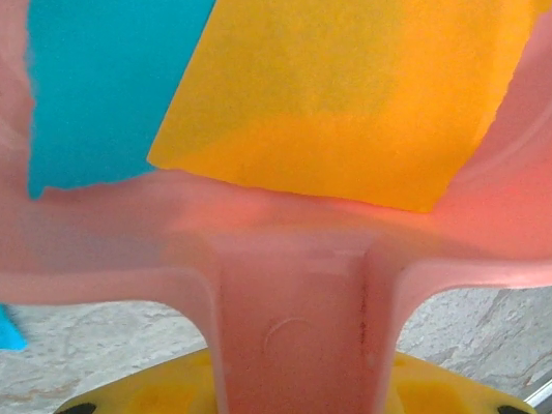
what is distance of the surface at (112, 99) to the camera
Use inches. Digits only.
3.0
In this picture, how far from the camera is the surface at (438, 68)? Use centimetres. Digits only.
7.8
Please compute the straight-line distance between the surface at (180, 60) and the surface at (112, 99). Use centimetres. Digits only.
1.5
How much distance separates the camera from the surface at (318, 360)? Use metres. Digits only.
0.063
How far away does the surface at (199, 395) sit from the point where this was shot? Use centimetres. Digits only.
6.8
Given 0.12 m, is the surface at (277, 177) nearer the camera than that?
yes
